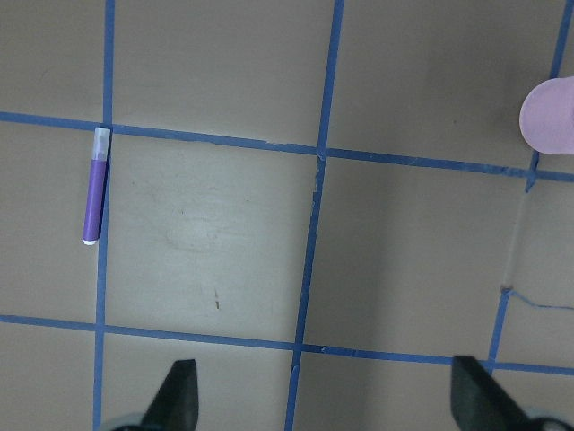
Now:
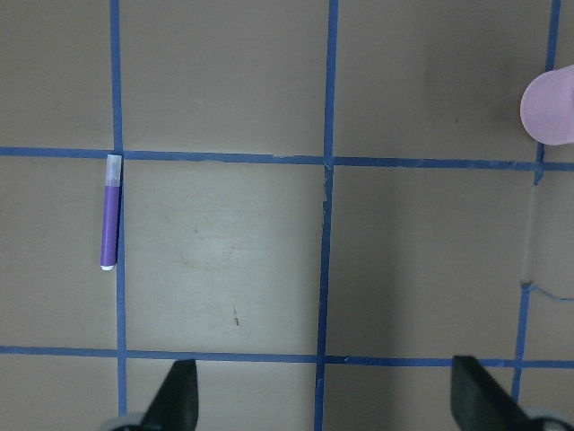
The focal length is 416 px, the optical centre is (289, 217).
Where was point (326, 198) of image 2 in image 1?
[316, 189]
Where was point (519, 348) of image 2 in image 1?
[493, 350]
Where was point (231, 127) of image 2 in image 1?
[225, 109]
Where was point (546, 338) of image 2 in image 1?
[520, 343]
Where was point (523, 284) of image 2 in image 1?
[503, 288]
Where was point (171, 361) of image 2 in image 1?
[150, 339]
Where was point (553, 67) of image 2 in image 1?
[558, 75]
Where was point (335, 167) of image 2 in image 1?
[328, 158]
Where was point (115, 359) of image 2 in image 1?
[93, 333]
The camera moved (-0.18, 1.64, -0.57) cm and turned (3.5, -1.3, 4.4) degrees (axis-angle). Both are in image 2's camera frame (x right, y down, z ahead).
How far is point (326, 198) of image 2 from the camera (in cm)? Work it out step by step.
Match in image 1: (316, 189)
Lens distortion: small
Corrected for the turn = (316, 189) rotated by (-3.5, 1.3, -4.4) degrees = (324, 212)
Parallax in y = 212 − 198 = 14 px
Pixels from centre = 212 − 217 = -5 px
Depth = (focal length × move down − pixels from centre × move ahead) / parallax = (416 × 1.64 − (-5) × (-0.57)) / 14 = (682.24 − 2.85) / 14 = 679.39 / 14 = 48.5 cm
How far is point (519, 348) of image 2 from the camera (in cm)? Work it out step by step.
Match in image 1: (493, 350)
Lens distortion: small
Corrected for the turn = (493, 350) rotated by (-3.5, 1.3, -4.4) degrees = (520, 363)
Parallax in y = 363 − 348 = 15 px
Pixels from centre = 363 − 217 = 146 px
Depth = (focal length × move down − pixels from centre × move ahead) / parallax = (416 × 1.64 − 146 × (-0.57)) / 15 = (682.24 − (-83.22)) / 15 = 765.46 / 15 = 51.0 cm
